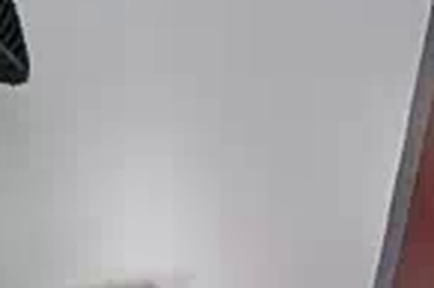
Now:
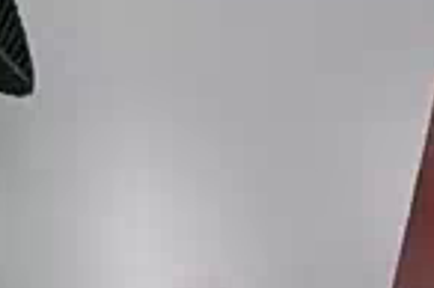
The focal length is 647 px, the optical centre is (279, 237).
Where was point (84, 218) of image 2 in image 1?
[25, 196]
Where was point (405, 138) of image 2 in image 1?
[387, 121]
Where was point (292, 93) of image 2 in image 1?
[259, 68]
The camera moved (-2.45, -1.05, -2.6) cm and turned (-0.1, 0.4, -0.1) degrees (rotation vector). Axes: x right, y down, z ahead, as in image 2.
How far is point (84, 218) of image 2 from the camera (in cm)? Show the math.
Match in image 1: (25, 196)
Lens distortion: small
With the camera's turn undone = (25, 196) rotated by (0.1, -0.4, 0.1) degrees = (20, 194)
Shift in x = 20 − 84 = -64 px
Pixels from centre = 20 − 279 = -259 px
Depth = (focal length × move right − pixels from centre × move ahead) ÷ shift = (647 × (-2.45) − (-259) × (-2.6)) ÷ (-64) = (-1585.15 − 673.4) ÷ (-64) = -2258.55 ÷ (-64) = 35.3 cm
